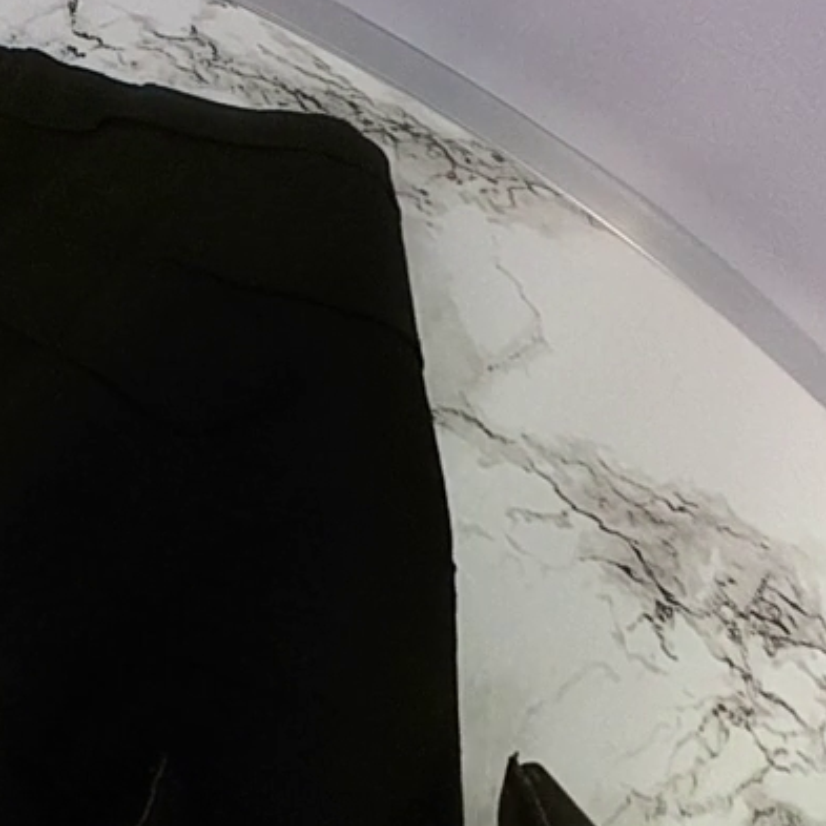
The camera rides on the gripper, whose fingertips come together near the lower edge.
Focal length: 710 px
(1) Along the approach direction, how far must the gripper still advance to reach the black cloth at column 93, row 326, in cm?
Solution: 6.0cm.
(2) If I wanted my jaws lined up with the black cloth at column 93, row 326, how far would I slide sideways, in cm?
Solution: Left by 4.6cm.
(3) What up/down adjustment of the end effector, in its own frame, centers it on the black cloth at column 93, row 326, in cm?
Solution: Up by 5.3cm.
